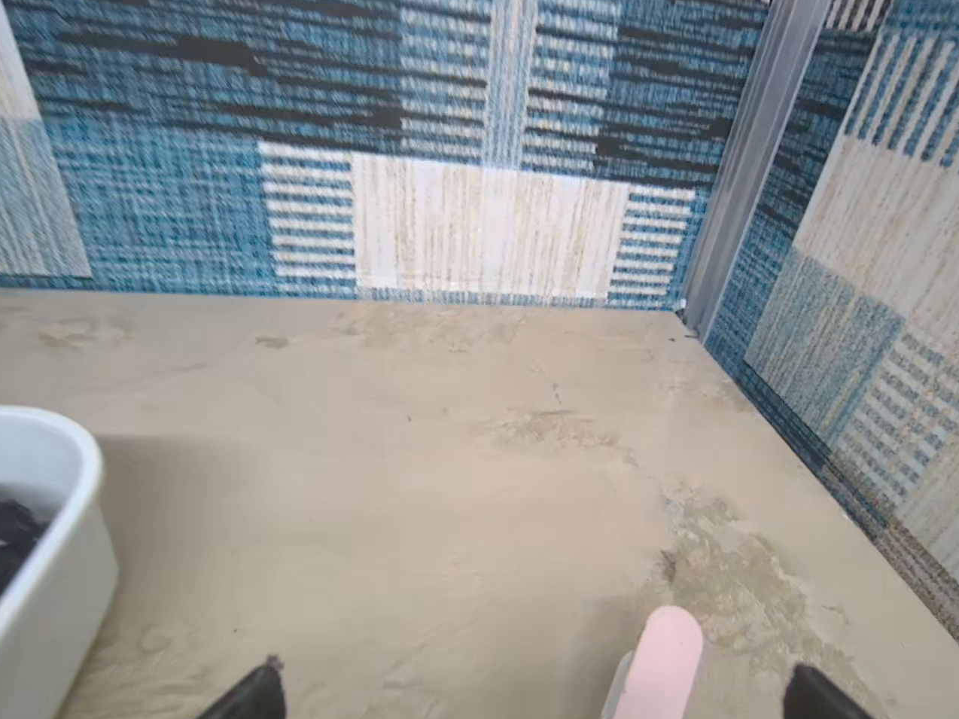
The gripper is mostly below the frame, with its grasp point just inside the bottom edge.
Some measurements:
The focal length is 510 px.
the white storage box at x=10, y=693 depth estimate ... 6 in.
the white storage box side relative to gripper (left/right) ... Left.
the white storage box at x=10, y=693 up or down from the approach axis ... Down.
